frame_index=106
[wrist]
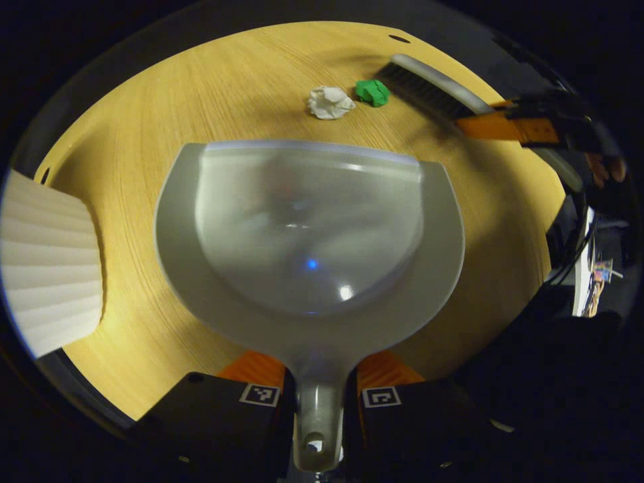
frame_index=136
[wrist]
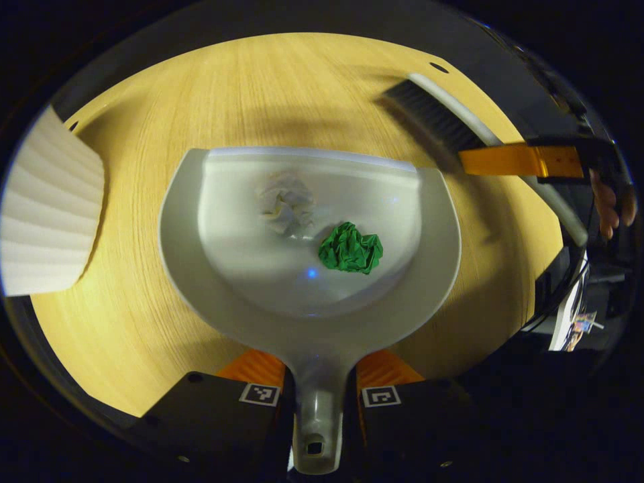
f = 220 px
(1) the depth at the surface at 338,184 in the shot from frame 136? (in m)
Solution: Approximately 0.152 metres
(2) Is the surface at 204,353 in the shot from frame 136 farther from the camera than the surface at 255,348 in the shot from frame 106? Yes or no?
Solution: Yes
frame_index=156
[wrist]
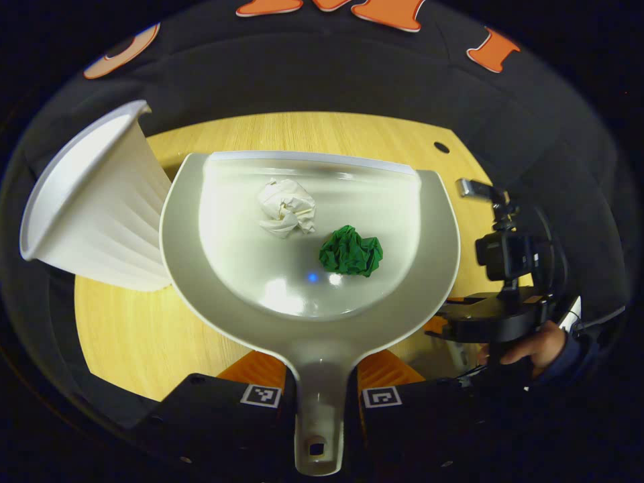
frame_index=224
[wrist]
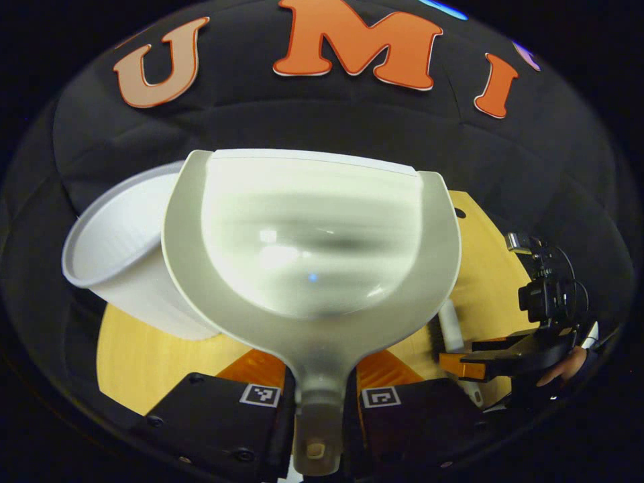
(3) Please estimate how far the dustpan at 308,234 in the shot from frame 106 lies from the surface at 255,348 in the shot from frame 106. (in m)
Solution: Approximately 0.091 metres
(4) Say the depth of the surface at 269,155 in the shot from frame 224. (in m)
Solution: Approximately 0.148 metres
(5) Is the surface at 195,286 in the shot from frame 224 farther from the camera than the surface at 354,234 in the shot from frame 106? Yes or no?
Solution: No
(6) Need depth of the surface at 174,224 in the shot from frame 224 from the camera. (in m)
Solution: Approximately 0.110 metres
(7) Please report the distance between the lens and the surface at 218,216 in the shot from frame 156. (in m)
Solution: Approximately 0.152 metres
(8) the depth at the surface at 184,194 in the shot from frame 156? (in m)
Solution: Approximately 0.130 metres
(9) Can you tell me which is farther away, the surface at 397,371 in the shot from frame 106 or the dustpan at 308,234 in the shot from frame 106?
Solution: The dustpan at 308,234 in the shot from frame 106
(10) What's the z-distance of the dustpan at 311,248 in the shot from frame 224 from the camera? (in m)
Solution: Approximately 0.151 metres
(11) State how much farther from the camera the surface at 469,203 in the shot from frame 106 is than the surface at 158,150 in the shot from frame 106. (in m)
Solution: Approximately 0.052 metres
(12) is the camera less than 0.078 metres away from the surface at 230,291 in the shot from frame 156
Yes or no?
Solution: No
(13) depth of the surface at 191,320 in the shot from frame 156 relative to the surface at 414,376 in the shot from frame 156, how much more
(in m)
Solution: Approximately 0.196 metres
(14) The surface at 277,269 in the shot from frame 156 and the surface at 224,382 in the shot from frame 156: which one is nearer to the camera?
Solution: The surface at 224,382 in the shot from frame 156
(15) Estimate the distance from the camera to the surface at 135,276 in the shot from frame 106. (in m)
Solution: Approximately 0.141 metres
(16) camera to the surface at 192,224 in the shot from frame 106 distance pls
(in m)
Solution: Approximately 0.133 metres
